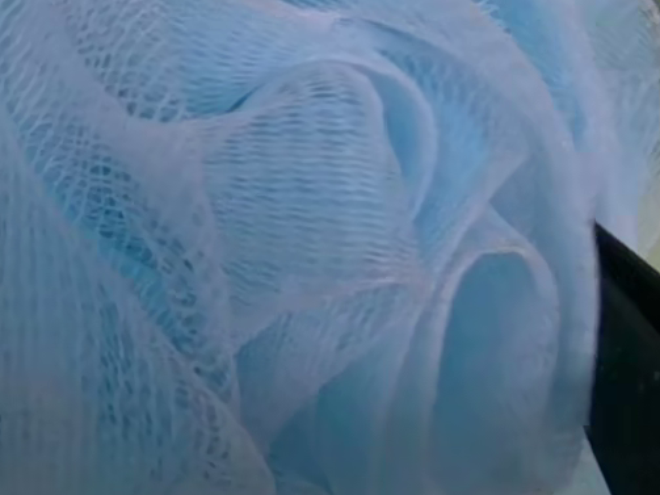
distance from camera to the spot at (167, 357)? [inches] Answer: Roughly 3.3 in.
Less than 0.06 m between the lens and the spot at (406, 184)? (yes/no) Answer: No.
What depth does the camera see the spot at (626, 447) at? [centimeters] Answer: Roughly 10.4 cm.
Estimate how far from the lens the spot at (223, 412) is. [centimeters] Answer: Roughly 8.7 cm.
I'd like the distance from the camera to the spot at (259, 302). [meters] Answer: Roughly 0.087 m.
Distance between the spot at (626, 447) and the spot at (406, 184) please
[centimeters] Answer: Roughly 4.0 cm.
